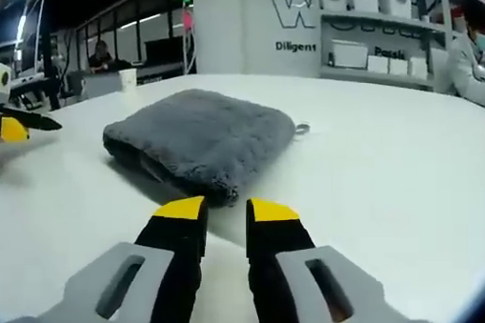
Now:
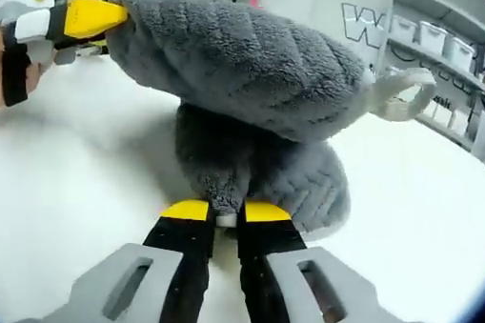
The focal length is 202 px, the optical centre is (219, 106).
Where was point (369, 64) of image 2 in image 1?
[311, 45]
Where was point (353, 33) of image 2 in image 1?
[288, 21]
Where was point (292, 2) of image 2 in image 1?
[222, 10]
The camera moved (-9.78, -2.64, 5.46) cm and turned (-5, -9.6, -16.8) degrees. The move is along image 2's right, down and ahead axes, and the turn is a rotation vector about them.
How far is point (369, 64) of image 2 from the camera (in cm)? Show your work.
In image 1: (311, 45)
Lens distortion: too large to triangulate
Depth by eye ≈ 188.6 cm
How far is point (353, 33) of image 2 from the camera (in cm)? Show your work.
In image 1: (288, 21)
Lens distortion: too large to triangulate
Depth by eye ≈ 194.1 cm
